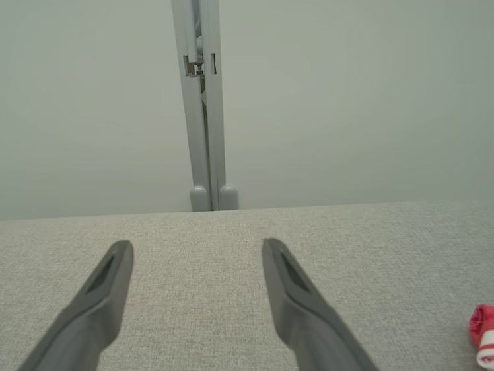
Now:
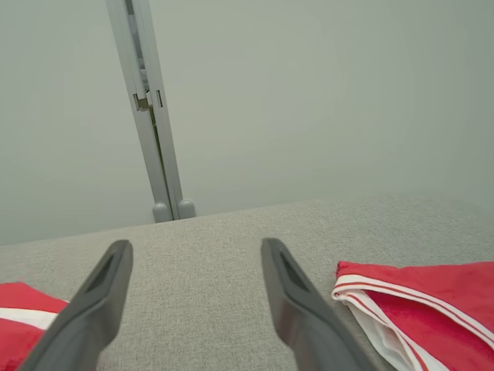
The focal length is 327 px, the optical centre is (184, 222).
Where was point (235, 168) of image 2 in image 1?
[291, 154]
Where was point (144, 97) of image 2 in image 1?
[195, 61]
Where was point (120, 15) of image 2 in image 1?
out of view
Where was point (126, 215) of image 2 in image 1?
[160, 195]
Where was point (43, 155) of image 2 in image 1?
[75, 121]
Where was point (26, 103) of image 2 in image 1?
[62, 59]
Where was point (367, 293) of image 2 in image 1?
out of view
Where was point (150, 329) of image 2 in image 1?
[201, 369]
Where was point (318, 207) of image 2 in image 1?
[416, 215]
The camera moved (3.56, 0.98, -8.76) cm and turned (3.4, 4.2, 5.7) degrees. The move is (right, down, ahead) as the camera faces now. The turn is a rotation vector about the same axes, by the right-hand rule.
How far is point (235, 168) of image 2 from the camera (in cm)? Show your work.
Same point in image 1: (291, 154)
Lens distortion: small
Without the rotation = (291, 154) rotated by (-3.4, -4.2, -5.7) degrees = (258, 166)
Disparity in x = 258 − 235 = 23 px
Pixels from centre = 258 − 184 = 74 px
Depth = (focal length × move right − pixels from centre × move ahead) / disparity = (327 × 3.56 − 74 × (-8.76)) / 23 = (1164.12 − (-648.24)) / 23 = 1812.36 / 23 = 78.8 cm
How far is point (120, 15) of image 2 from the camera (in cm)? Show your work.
Same point in image 1: out of view, so can't triangulate
Estimated depth ≈ 62.8 cm
